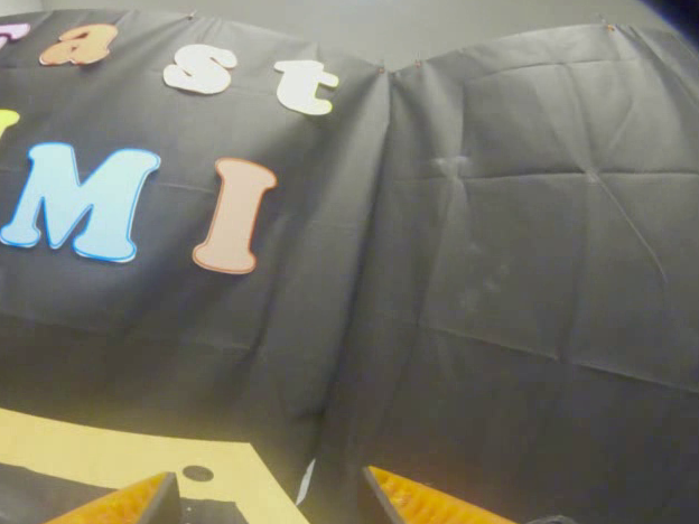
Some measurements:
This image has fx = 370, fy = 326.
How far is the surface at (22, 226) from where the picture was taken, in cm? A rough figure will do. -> Depth: 63 centimeters.
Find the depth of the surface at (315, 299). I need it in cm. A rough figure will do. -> It's 106 centimeters away.
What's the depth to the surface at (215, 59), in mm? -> 992 millimeters or so.
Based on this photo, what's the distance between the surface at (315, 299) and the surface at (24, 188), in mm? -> Close to 878 millimeters.
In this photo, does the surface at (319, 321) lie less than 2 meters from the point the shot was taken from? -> Yes.
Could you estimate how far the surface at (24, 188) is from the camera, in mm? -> Its depth is about 641 millimeters.
